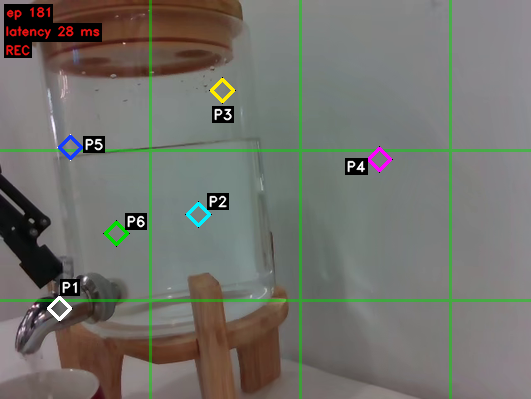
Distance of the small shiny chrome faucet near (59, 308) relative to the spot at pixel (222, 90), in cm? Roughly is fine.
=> Roughly 18 cm
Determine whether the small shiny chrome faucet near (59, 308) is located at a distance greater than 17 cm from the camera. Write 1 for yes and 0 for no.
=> 1
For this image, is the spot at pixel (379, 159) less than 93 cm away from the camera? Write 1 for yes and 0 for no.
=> 1
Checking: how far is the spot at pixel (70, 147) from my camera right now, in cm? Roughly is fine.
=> Roughly 33 cm
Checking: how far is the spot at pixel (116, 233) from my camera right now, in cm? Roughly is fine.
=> Roughly 33 cm
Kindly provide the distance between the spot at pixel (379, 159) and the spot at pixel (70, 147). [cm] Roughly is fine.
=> Roughly 24 cm
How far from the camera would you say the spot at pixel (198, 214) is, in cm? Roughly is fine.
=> Roughly 33 cm
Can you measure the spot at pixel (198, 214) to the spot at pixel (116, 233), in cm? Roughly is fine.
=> Roughly 5 cm
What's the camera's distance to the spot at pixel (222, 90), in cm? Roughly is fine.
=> Roughly 35 cm
